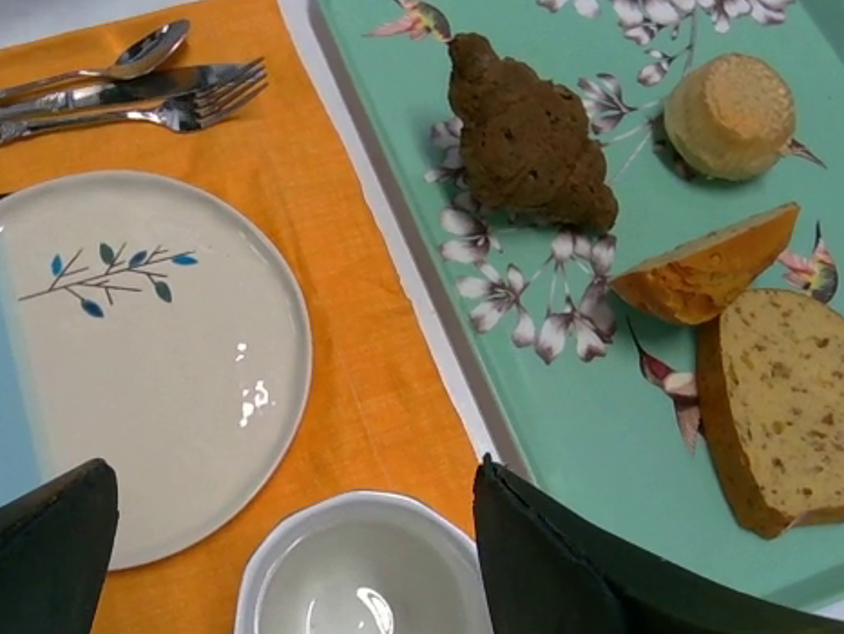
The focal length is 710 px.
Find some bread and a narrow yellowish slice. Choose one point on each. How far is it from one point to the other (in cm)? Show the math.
Bread: at (796, 410), depth ≈ 33.6 cm
Narrow yellowish slice: at (705, 268), depth ≈ 32.2 cm
Difference in the image plane ≈ 8.3 cm
Depth difference = 33.6 − 32.2 = 1.4 cm
Total distance = √(difference in the image plane² + depth difference²) = √(8.3² + 1.4²) = 8.4 cm
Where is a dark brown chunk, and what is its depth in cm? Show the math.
Position in the image: (524, 133)
Opposite edges: (461, 150), (587, 118)
Size in the image = √((587 − 461)² + (150 − 118)²) = 130 px
True size ≈ 6.8 cm
Distance = focal length × true size / size in the image = 710 × 6.8 / 130 = 37.1 cm
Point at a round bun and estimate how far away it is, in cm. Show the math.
Position in the image: (727, 116)
Opposite edges: (695, 70), (768, 167)
Size in the image = √((768 − 695)² + (167 − 70)²) = 121 px
True size ≈ 6.6 cm
Distance = focal length × true size / size in the image = 710 × 6.6 / 121 = 38.7 cm
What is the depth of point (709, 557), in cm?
33.8
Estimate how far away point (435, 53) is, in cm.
42.9
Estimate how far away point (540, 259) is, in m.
0.386
